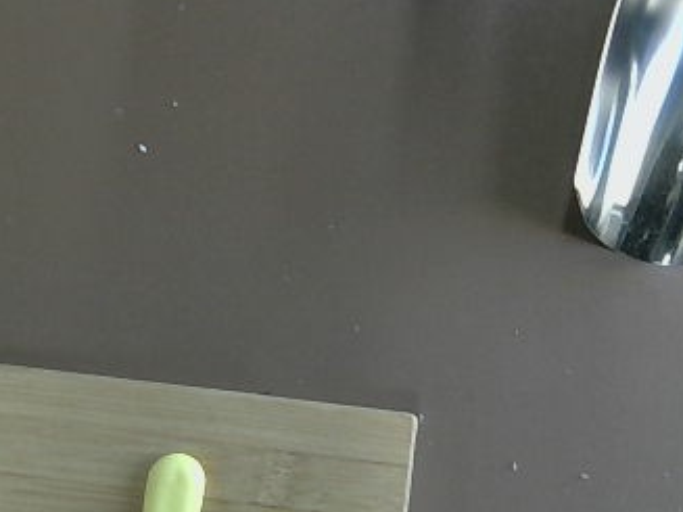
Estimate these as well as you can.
depth of the spot at pixel (519, 78)
[centimetres] Roughly is fine. Approx. 41 centimetres
For this image, determine the depth of the spot at pixel (671, 11). [centimetres] Roughly is fine. Approx. 38 centimetres
camera to the spot at pixel (552, 387) distance pls
[centimetres] Roughly is fine. Approx. 39 centimetres
Distance of the spot at pixel (569, 97) from the lens in centimetres? Roughly is fine. Approx. 41 centimetres
